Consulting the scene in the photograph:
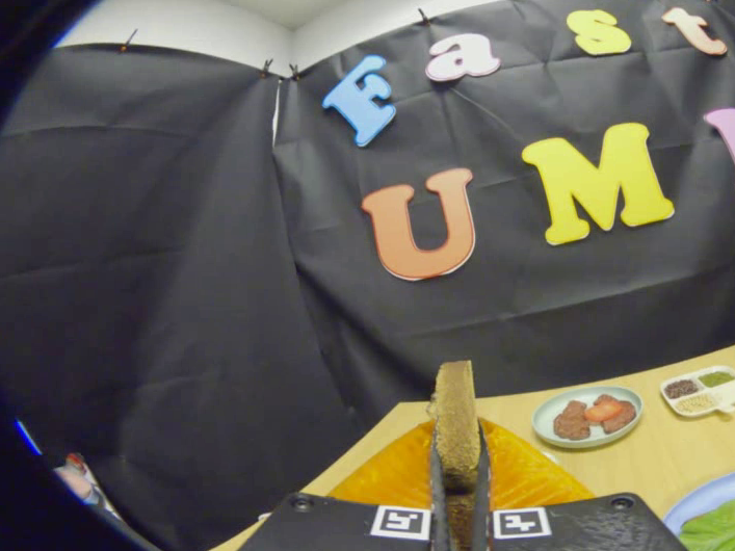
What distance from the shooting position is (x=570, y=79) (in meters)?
0.646

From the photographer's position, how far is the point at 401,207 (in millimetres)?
915

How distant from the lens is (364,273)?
96.5 cm

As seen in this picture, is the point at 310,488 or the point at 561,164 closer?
the point at 310,488

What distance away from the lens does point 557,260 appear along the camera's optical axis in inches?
28.77

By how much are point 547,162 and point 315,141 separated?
71.5cm

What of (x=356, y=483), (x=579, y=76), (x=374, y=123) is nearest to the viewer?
(x=356, y=483)

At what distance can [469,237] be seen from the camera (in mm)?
837

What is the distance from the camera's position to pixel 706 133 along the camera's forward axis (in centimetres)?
45.7

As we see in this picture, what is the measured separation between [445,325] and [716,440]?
0.724 m

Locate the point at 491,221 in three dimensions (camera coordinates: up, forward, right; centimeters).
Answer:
(16.0, 80.8, 31.3)

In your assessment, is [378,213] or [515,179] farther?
[378,213]

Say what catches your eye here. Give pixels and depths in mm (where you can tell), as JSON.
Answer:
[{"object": "orange toaster", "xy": [516, 478], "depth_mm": 79}, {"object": "bread slice", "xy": [455, 421]}]

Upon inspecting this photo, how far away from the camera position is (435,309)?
0.886 m

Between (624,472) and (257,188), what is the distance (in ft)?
3.751

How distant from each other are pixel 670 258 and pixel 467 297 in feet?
1.822

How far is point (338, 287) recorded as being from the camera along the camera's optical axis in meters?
0.972

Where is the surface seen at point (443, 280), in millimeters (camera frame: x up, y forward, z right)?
(-14, 873, 200)
